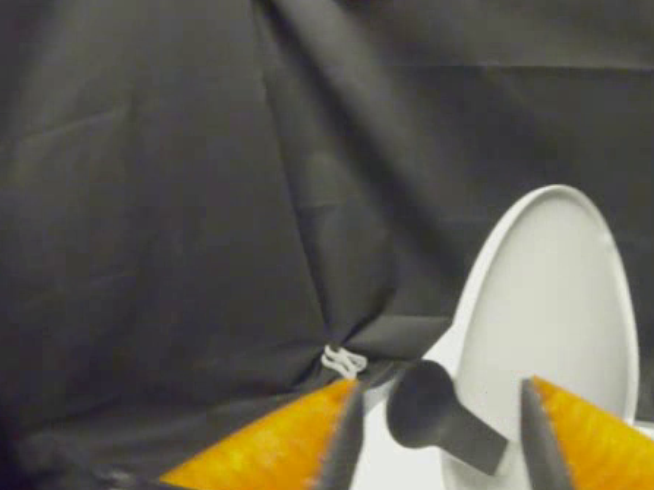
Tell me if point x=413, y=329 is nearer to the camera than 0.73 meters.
No.
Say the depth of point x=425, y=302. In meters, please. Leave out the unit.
1.34
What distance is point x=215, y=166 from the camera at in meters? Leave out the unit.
1.17
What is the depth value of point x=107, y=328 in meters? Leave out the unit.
1.23
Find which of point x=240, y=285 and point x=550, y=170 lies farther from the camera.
point x=240, y=285
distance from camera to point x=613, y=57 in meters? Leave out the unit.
0.65
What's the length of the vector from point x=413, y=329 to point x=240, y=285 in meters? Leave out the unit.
0.54
